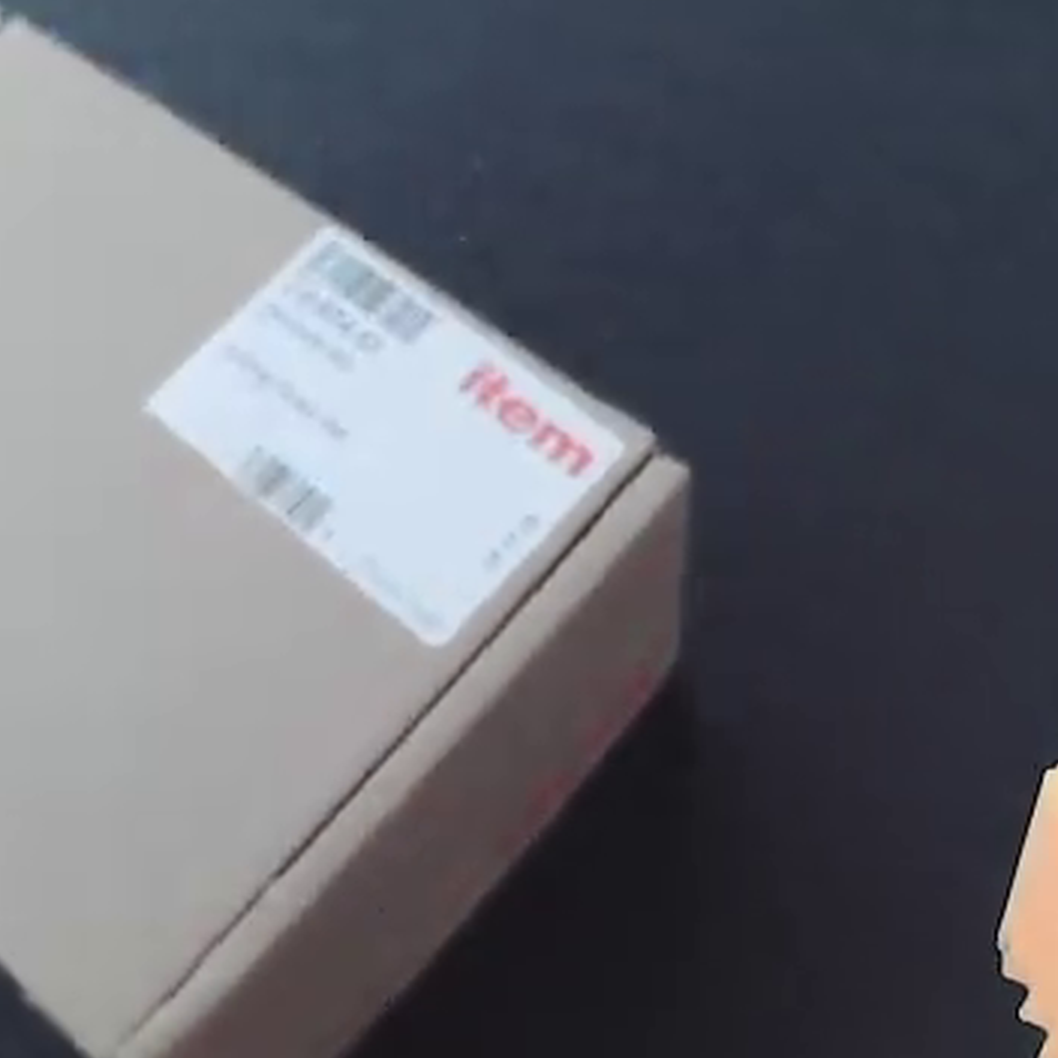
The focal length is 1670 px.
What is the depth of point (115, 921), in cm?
23.7
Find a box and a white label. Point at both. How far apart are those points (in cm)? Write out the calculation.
Box: pixel (193, 590), depth ~ 26.0 cm
White label: pixel (347, 395), depth ~ 27.1 cm
Offset across the image ~ 4.0 cm
Depth offset = 27.1 - 26.0 = 1.1 cm
Distance = sqrt(offset across the image**2 + depth offset**2) = sqrt(4.0**2 + 1.1**2) = 4.1 cm
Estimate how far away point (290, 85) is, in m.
0.42
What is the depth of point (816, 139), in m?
0.39
